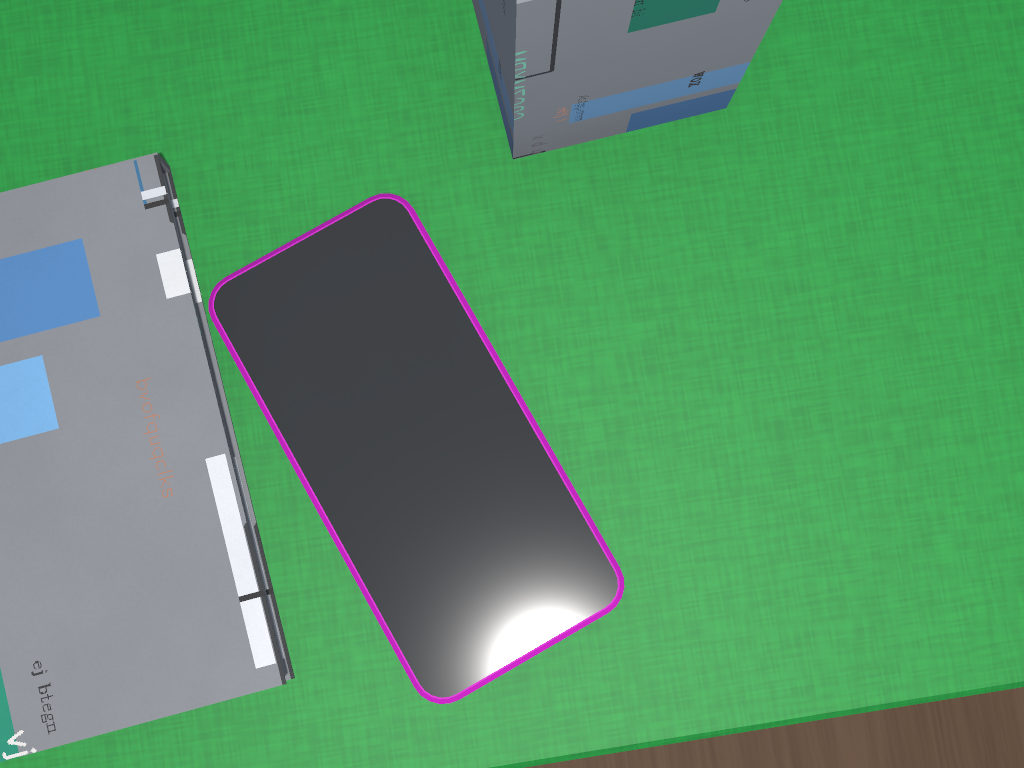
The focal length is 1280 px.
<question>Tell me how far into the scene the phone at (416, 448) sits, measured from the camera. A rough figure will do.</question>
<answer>38 cm.</answer>
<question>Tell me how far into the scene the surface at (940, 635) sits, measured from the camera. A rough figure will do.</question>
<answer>38 cm.</answer>
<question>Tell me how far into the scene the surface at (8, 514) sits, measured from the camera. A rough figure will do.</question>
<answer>37 cm.</answer>
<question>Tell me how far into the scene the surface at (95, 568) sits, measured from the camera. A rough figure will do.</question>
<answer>37 cm.</answer>
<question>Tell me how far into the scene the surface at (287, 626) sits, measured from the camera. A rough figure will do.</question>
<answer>38 cm.</answer>
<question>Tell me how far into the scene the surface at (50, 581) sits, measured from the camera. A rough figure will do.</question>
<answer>36 cm.</answer>
